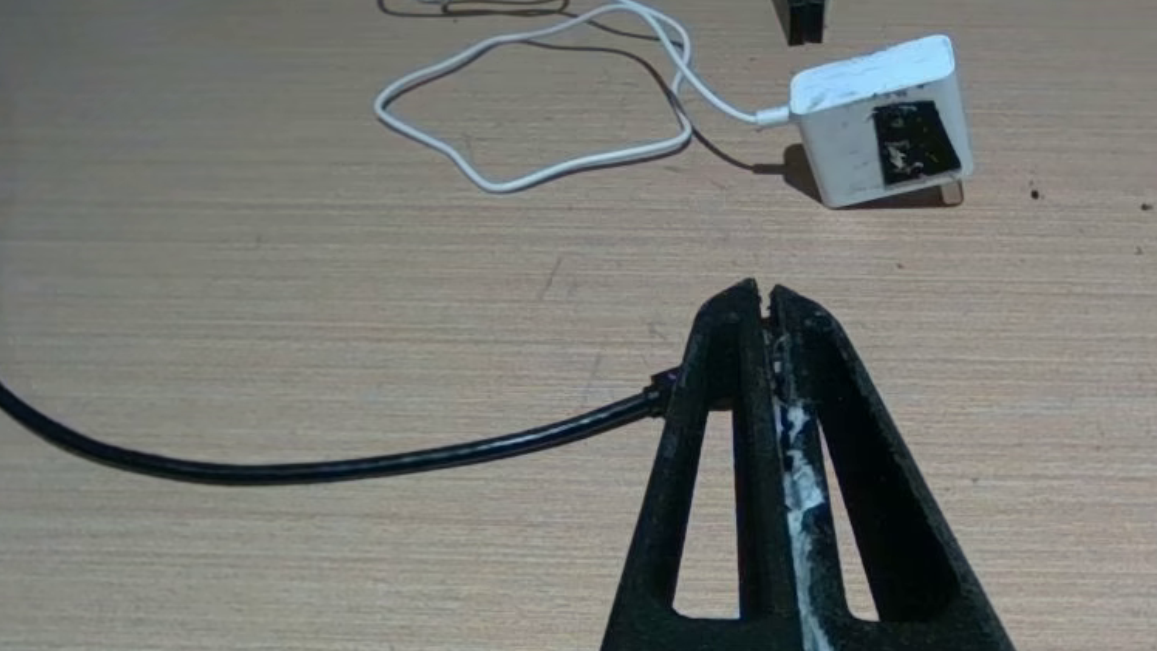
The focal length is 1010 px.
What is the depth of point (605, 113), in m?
0.442
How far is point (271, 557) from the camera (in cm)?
28.4
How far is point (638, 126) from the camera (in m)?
0.437
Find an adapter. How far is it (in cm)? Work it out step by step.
Pixel: (879, 102)
Edge pixels: (804, 138), (963, 105)
Size in pixels = sqrt((963 - 804)**2 + (138 - 105)**2) = 162 px
Physical size ~ 5.7 cm
Distance from the camera = focal length * physical size / size in pixels = 1010 * 5.7 / 162 = 35.5 cm
